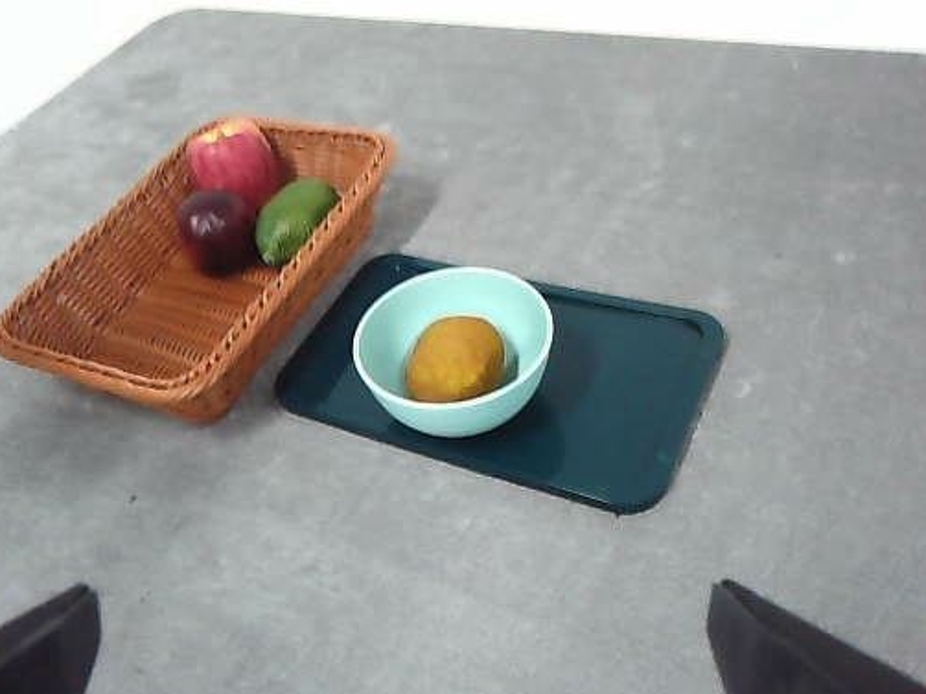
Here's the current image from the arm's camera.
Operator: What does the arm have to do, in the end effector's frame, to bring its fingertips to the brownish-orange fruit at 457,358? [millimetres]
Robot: right by 32 mm; down by 77 mm; forward by 365 mm
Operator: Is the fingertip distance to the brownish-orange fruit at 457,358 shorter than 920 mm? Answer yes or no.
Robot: yes
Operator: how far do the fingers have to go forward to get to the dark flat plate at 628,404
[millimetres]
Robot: 368 mm
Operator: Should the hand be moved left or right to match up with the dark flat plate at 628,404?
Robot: right
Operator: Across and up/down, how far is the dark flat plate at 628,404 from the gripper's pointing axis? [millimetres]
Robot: right by 137 mm; down by 107 mm
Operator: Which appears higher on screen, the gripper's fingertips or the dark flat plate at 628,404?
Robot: the dark flat plate at 628,404
